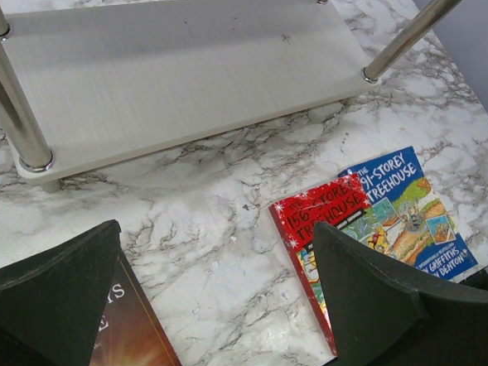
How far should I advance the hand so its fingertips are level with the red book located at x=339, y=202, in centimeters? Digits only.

18.4

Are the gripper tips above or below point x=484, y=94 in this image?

Below.

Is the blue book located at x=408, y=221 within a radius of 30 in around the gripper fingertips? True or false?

True.

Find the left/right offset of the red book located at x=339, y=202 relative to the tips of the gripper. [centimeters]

right 15.3

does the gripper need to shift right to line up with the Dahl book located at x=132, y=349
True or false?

False.

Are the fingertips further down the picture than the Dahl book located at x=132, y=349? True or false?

False.

